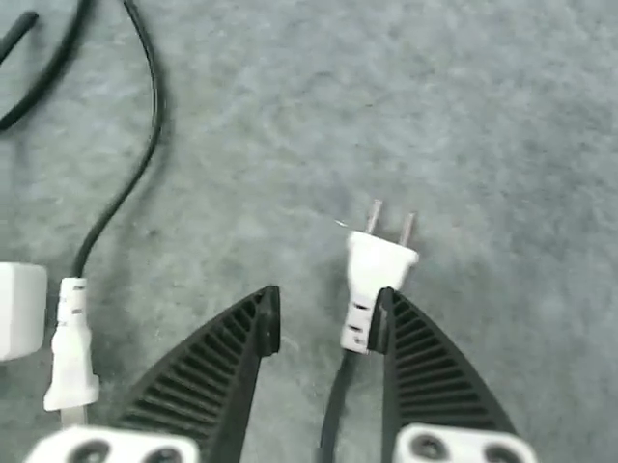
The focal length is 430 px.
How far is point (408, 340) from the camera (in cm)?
10.8
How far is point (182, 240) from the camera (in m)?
0.17
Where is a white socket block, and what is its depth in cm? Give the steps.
Location: (16, 310)
Endpoints: (23, 263), (23, 356)
Apparent size = 356 - 263 = 93 px
Real size ≈ 3.0 cm
Distance = focal length × real size / apparent size = 430 × 3.0 / 93 = 13.9 cm
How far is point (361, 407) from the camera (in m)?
0.16
